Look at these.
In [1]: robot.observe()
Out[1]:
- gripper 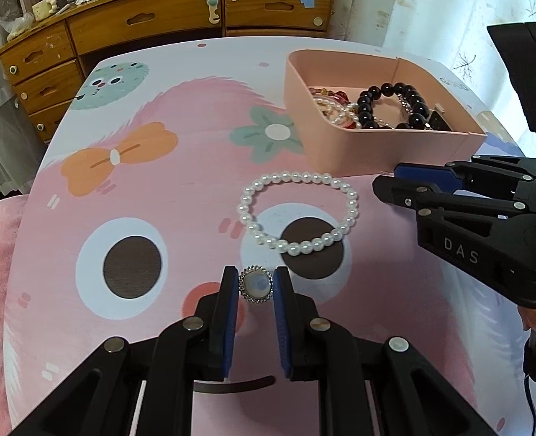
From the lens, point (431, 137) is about 16 centimeters away.
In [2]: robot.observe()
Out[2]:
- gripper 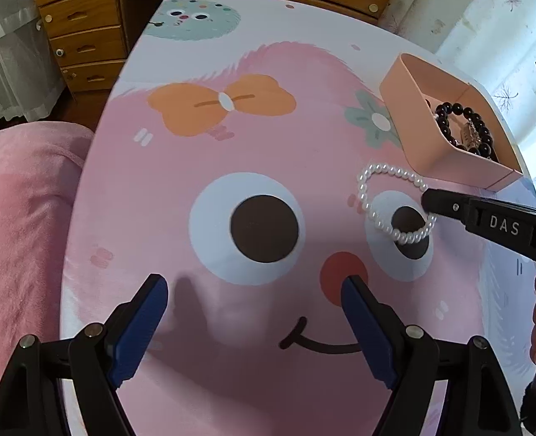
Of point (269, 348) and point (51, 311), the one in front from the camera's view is point (269, 348).
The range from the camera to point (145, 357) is 11 centimeters.
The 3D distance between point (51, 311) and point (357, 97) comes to 46 centimeters.
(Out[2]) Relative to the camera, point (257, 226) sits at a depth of 15 centimeters.
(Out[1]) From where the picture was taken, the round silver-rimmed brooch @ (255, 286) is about 12 centimeters away.
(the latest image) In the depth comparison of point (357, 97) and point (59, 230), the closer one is point (357, 97).
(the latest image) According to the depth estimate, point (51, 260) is 27 centimeters from the camera.
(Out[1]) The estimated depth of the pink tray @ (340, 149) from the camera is 16 centimeters.
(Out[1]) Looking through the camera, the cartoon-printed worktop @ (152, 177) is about 17 centimeters away.
